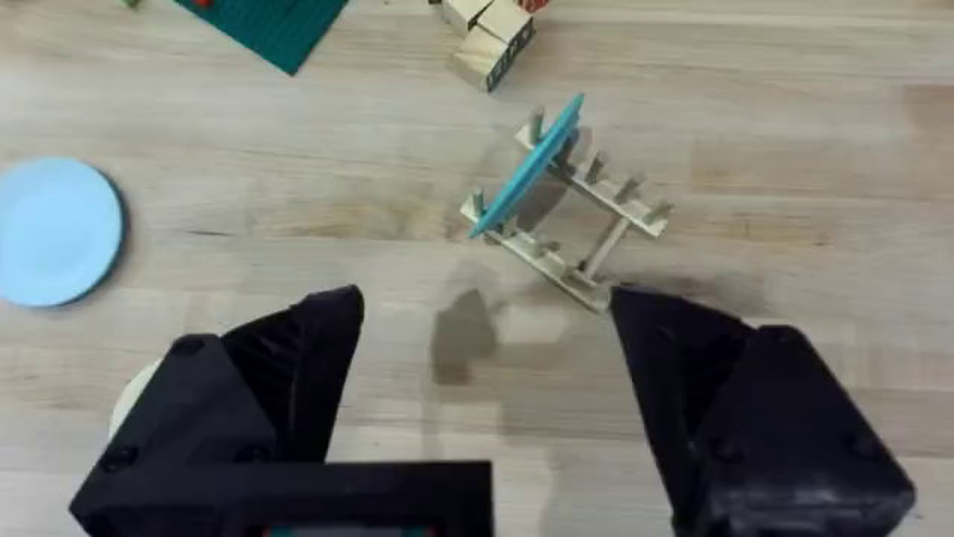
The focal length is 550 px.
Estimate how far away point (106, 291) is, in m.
0.413
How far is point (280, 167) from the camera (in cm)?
42.1
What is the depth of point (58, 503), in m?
0.394
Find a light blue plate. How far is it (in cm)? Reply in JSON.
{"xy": [61, 211], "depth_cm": 42.0}
